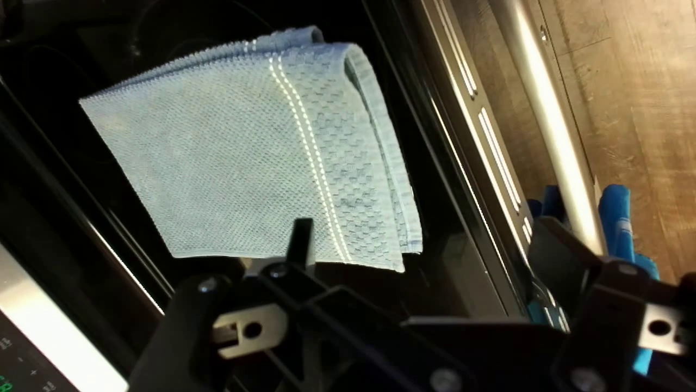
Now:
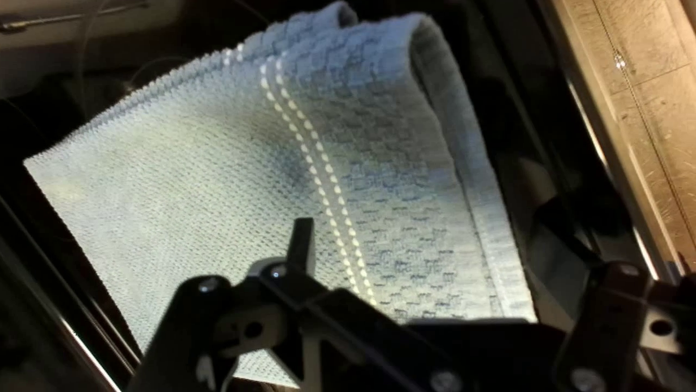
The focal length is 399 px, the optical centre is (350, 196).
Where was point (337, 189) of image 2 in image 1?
[309, 128]
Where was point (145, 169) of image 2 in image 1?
[182, 111]
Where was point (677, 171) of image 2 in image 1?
[596, 128]
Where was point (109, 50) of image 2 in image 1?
[156, 28]
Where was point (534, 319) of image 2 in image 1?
[413, 202]
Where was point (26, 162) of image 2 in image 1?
[81, 101]
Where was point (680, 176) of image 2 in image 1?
[597, 132]
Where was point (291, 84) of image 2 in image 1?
[286, 70]
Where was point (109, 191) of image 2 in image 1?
[151, 125]
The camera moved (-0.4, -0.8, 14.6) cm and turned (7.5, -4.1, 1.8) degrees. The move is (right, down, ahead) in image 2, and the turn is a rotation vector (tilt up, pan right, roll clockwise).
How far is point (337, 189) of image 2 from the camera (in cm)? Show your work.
Match in image 1: (309, 128)
Lens distortion: small
With the camera's turn undone = (309, 128) rotated by (-7.5, 4.1, -1.8) degrees = (337, 182)
Shift in y = 182 − 189 = -7 px, too small to triangulate
Depth ≈ 18.1 cm
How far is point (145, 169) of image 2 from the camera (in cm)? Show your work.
Match in image 1: (182, 111)
Lens distortion: small
With the camera's turn undone = (182, 111) rotated by (-7.5, 4.1, -1.8) degrees = (216, 171)
Shift in x = 216 − 145 = 71 px
Pixels from centre = 216 − 350 = -134 px
Depth = (focal length × move right − pixels from centre × move ahead) ÷ shift = (399 × (-0.4) − (-134) × 14.6) ÷ 71 = (-159.6 − (-1956.4)) ÷ 71 = 1796.8 ÷ 71 = 25.3 cm
